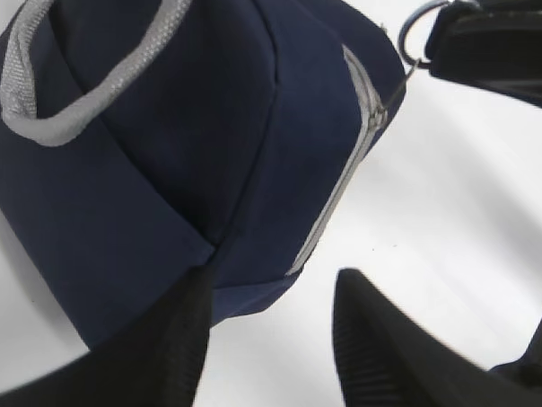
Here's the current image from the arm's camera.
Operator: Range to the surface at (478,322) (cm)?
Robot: around 44 centimetres
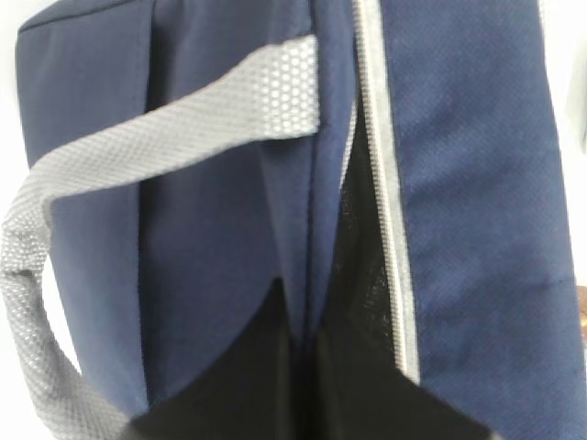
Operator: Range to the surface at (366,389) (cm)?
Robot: around 7 centimetres
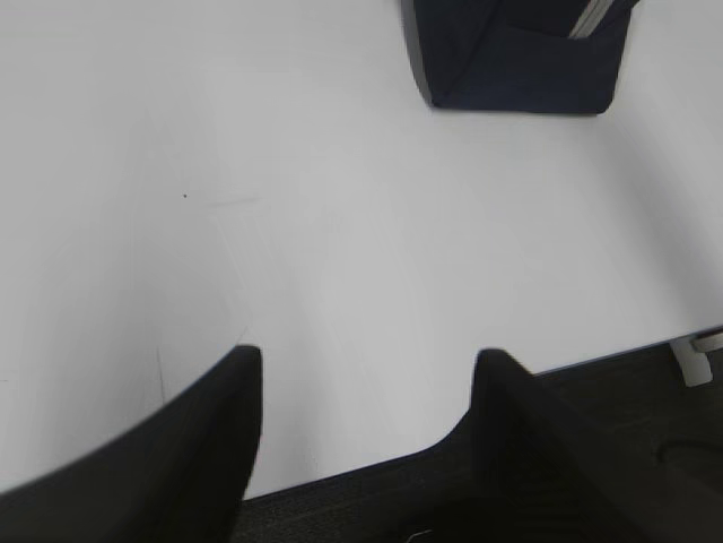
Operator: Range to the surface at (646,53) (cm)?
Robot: around 45 centimetres
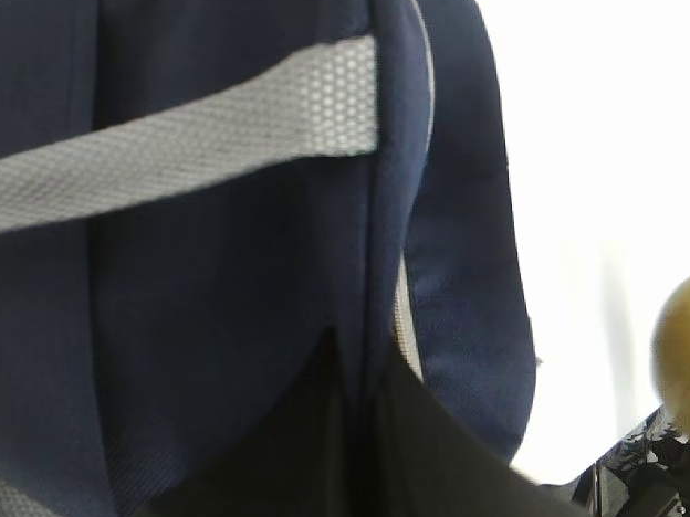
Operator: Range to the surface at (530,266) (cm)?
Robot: around 41 centimetres
